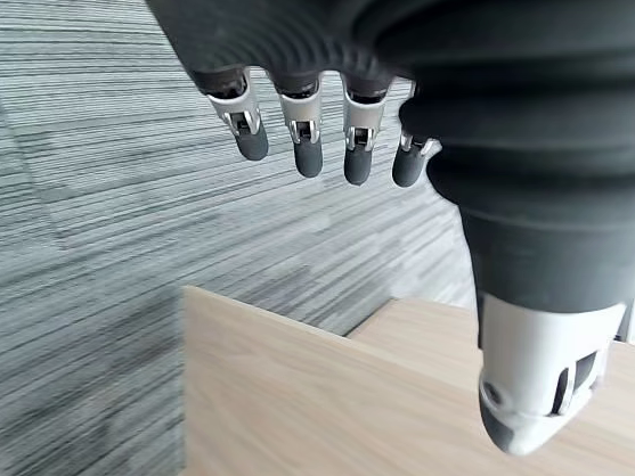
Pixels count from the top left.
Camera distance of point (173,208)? 26 inches
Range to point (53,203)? 21 inches
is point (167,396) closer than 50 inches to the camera Yes
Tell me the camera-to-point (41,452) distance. 22 inches
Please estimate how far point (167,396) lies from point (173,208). 14 inches
